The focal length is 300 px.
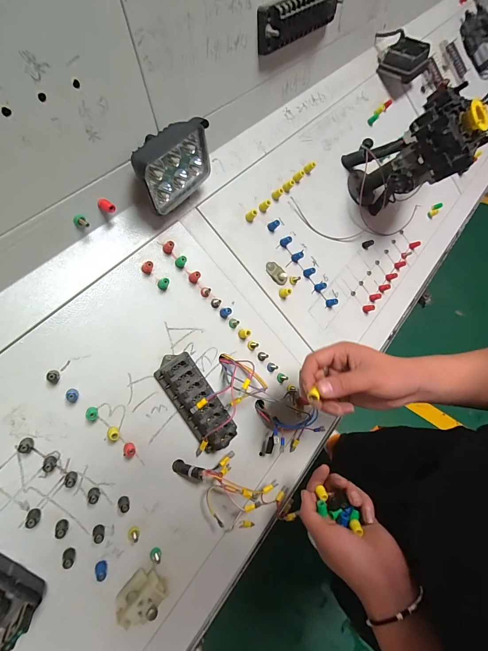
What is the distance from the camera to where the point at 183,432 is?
1.346 ft

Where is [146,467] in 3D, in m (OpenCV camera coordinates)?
(-0.125, 0.181, 0.387)

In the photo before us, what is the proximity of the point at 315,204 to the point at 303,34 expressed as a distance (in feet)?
0.846

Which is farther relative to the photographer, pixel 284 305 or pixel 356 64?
pixel 356 64

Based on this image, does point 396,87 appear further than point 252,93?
Yes

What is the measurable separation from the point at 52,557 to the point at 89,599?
0.072 metres

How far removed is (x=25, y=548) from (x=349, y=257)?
633mm

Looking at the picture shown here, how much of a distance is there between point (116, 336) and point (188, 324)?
0.316 ft

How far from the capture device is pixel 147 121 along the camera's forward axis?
14.12 inches

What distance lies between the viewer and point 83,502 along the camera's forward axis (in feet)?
1.147

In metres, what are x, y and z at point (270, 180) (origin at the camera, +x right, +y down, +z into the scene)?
(0.046, -0.248, 0.518)

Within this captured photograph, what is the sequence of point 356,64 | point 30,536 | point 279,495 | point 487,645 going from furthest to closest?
1. point 356,64
2. point 279,495
3. point 30,536
4. point 487,645

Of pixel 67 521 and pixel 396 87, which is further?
pixel 396 87

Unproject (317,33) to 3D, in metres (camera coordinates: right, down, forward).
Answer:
(0.127, -0.504, 0.524)

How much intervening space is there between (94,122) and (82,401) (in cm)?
31.1

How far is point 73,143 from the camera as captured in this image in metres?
0.318

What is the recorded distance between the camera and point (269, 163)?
0.521 metres

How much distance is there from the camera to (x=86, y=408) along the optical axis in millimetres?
360

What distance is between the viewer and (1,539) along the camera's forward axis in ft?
1.041

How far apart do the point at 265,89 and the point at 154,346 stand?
460 mm

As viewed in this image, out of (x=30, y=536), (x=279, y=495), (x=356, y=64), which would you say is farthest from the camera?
(x=356, y=64)

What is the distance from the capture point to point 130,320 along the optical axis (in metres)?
0.396

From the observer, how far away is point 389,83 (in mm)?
708
